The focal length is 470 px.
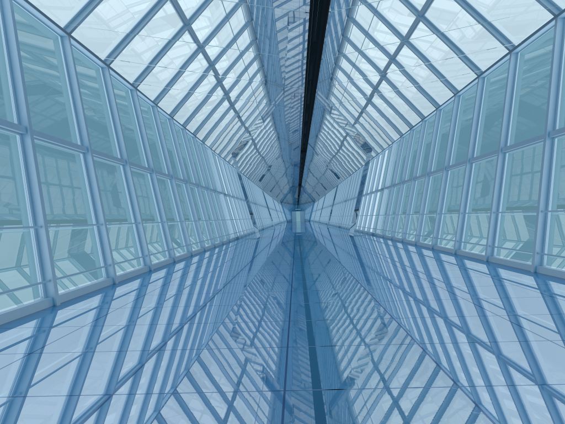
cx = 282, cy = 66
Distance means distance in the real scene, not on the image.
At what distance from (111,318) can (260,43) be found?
4.37 meters

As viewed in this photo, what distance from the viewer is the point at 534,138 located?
8.77 metres

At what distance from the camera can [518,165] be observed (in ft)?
98.9

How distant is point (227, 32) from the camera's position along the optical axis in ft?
24.6

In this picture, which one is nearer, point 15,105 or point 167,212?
point 15,105

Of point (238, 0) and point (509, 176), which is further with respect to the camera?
point (509, 176)

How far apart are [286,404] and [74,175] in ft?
103

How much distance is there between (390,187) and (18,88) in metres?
18.5

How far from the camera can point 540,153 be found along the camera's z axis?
104 feet

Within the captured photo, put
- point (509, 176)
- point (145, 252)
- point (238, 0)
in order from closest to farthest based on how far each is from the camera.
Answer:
1. point (238, 0)
2. point (145, 252)
3. point (509, 176)

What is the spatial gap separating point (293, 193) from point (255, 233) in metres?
33.0

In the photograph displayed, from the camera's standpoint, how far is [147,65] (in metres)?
10.4

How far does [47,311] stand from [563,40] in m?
9.28

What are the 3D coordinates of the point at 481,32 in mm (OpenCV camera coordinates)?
(3753, -640, 8789)

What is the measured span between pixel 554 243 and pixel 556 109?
2620cm

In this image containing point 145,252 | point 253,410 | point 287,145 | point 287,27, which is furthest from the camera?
point 287,145

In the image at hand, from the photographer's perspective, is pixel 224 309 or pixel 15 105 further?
pixel 15 105

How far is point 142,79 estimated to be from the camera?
11.8 m

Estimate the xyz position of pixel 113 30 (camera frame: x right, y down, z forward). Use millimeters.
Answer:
(-3026, -648, 8359)

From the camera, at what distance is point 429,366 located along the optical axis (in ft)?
10.1

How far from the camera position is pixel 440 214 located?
13.6 meters

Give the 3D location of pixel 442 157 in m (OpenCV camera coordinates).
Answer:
(10.23, 5.79, 29.83)

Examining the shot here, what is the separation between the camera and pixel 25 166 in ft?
20.8
